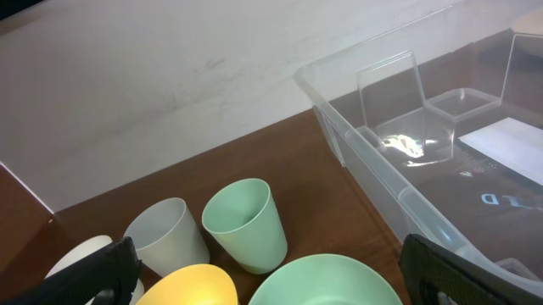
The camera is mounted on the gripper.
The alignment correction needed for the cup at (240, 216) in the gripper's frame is 0.04m left and 0.14m down.
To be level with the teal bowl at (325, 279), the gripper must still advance 0.10m.
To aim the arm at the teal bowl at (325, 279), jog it 0.05m right and 0.13m down.
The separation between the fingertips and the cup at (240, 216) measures 0.24m.
